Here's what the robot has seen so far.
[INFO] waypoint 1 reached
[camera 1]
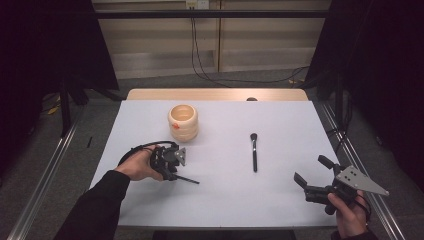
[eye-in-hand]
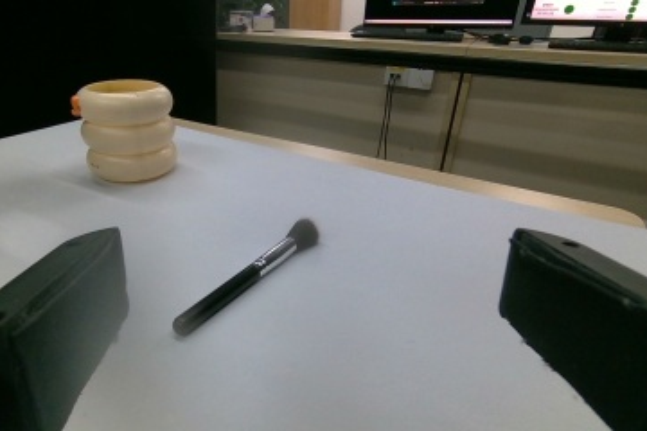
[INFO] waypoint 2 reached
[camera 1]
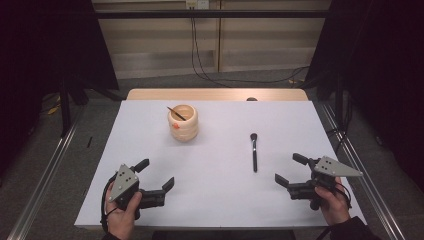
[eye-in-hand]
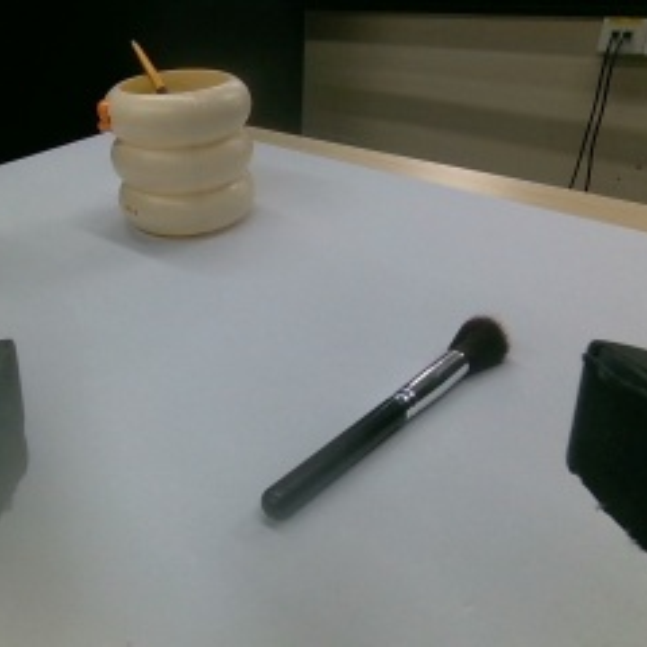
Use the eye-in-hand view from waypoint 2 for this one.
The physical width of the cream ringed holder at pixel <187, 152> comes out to 97mm.
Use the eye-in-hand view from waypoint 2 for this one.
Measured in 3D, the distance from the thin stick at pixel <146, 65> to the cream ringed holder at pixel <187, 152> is 91mm.
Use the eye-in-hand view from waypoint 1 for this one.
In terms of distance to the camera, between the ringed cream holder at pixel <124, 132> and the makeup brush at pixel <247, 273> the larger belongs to the ringed cream holder.
